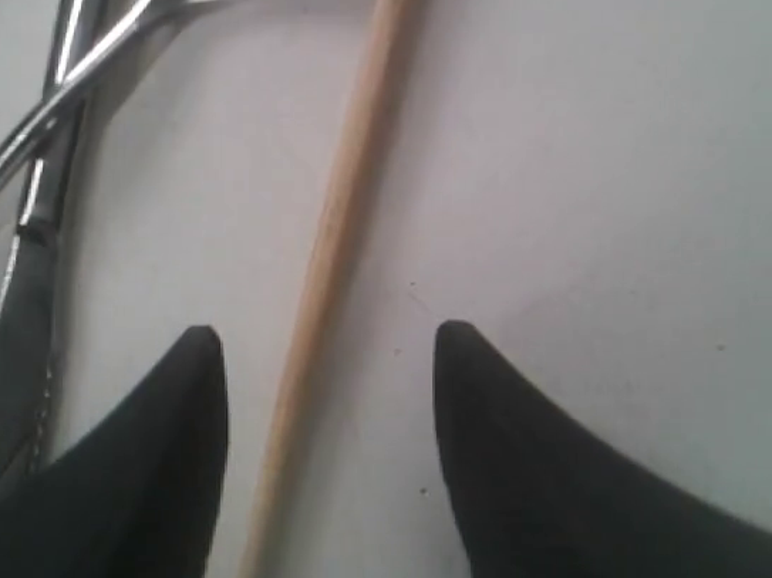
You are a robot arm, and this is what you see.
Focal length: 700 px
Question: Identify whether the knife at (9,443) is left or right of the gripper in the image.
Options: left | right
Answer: left

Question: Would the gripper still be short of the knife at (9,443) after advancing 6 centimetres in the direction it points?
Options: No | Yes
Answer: No

